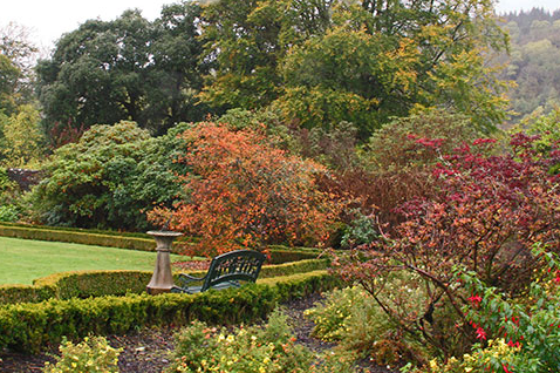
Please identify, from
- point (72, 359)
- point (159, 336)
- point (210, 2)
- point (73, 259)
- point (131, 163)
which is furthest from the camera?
point (210, 2)

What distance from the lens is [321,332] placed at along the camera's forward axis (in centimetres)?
700

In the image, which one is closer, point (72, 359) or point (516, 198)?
point (72, 359)

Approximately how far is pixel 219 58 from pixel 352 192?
14512 millimetres

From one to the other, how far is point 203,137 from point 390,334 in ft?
35.9

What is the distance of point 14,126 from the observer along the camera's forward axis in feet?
97.2

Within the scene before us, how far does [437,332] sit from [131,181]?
13147 mm

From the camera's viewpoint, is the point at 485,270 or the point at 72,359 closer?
the point at 72,359

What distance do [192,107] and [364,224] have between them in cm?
1719

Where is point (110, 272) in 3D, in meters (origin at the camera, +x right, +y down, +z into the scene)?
(-2.42, 1.23, 8.56)

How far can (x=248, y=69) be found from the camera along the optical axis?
25.3m

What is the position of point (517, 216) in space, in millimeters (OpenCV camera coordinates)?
(1922, 240, 5105)

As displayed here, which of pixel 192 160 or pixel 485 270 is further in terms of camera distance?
pixel 192 160

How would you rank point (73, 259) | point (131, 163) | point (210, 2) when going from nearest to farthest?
point (73, 259), point (131, 163), point (210, 2)

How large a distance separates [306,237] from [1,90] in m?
34.4

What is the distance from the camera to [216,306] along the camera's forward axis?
24.0 ft

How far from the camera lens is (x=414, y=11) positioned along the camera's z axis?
77.1 feet

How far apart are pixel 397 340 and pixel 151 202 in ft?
38.5

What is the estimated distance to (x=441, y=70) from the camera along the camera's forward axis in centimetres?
2181

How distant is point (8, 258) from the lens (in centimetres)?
1133

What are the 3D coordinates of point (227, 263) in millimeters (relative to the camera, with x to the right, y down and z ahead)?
(-687, 1000, 7944)

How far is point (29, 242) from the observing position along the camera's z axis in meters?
15.4

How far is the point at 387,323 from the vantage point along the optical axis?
6237mm
